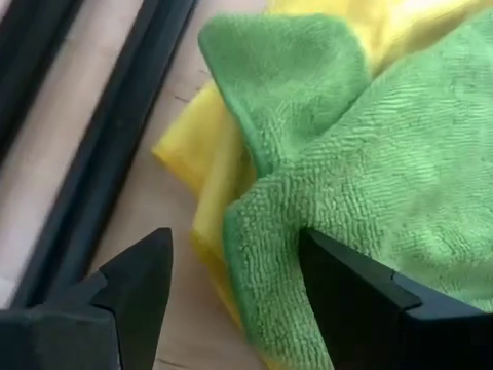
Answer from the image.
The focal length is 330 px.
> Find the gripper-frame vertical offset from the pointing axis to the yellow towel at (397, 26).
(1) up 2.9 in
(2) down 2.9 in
(1)
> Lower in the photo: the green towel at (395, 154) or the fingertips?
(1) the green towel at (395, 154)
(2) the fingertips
(2)
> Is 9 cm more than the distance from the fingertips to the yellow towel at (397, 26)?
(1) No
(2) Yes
(1)
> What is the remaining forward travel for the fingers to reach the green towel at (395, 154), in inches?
0.6 in
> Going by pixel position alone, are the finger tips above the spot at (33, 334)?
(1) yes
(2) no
(1)
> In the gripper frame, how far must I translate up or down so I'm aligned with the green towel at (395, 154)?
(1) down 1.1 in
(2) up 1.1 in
(2)
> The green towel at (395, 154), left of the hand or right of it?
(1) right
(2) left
(1)
